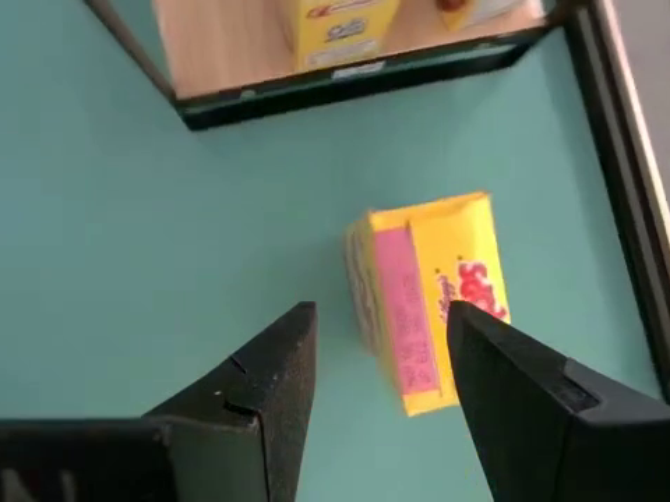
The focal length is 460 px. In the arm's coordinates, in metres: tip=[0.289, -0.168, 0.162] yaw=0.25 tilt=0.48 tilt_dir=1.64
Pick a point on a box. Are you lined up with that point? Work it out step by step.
Box: at (419, 248)
Going straight down, the gripper lands at: (343, 309)
Gap right in the image ≈ 0.015 m
Gap up in the image ≈ 0.023 m
Image right, in the arm's axes = (cos(yaw), sin(yaw)) = (cos(0.25), sin(0.25)) = (0.969, 0.247)
Image up, in the arm's axes = (-sin(yaw), cos(yaw)) = (-0.247, 0.969)
Move = gap right × image right + gap up × image up = 0.015 × (0.969, 0.247) + 0.023 × (-0.247, 0.969) = (0.009, 0.026) m
Target = tip + move = (0.289, -0.168) + (0.009, 0.026) = (0.298, -0.142) m
Length of the move = √(0.009² + 0.026²) = 0.028 m
Lined up (within 0.02 m)? 0.028 ≥ 0.02, so no
